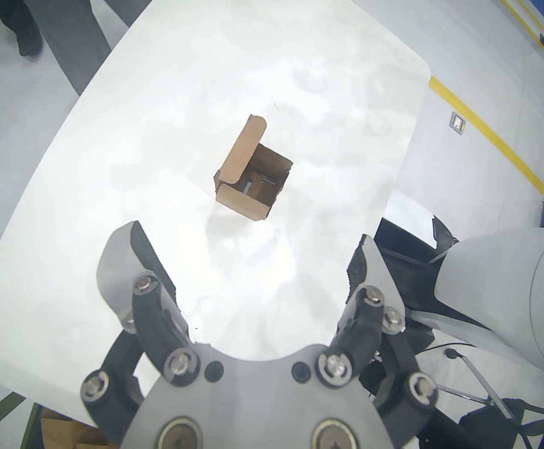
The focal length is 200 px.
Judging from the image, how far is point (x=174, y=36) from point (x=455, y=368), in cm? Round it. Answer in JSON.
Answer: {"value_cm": 212}
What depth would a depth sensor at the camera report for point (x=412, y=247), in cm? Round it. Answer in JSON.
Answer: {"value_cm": 74}
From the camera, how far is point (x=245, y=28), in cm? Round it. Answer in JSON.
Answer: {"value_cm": 37}
